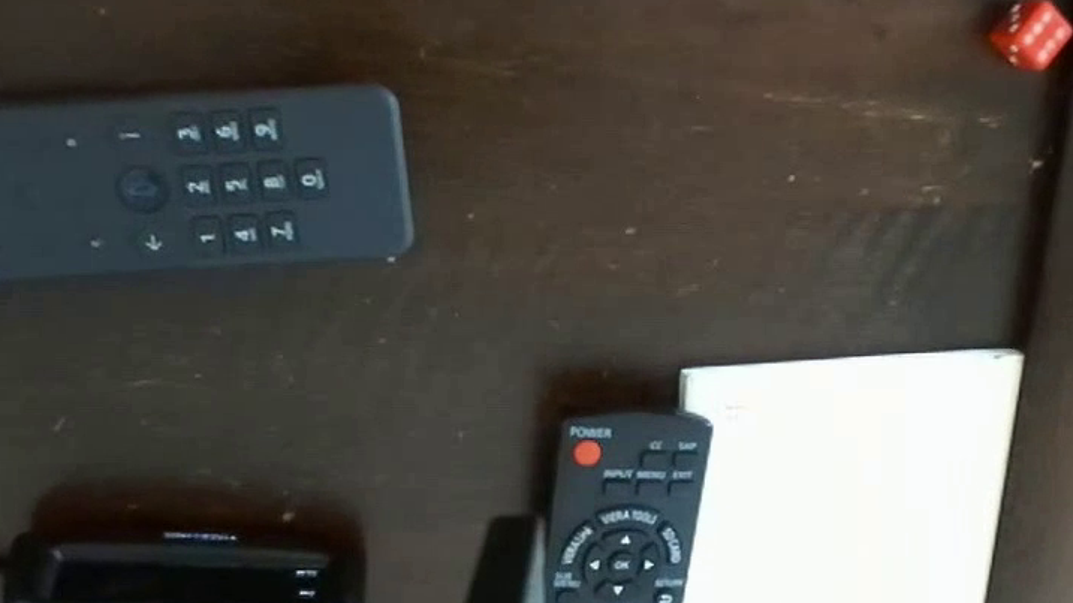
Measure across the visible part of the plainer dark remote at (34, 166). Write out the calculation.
Actual size ≈ 4.3 cm
Opposite edges: (31, 103), (42, 277)
Size in the image = √((42 - 31)² + (277 - 103)²) = 174 px
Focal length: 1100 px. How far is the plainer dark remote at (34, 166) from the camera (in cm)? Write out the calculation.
Depth = focal length × actual size / size in the image = 1100 × 4.3 / 174 = 27.2 cm
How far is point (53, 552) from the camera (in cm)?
31.6
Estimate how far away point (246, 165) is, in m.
0.282
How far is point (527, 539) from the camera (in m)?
0.145
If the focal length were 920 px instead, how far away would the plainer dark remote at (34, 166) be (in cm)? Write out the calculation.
Depth = focal length × actual size / size in the image = 920 × 4.3 / 174 = 22.7 cm
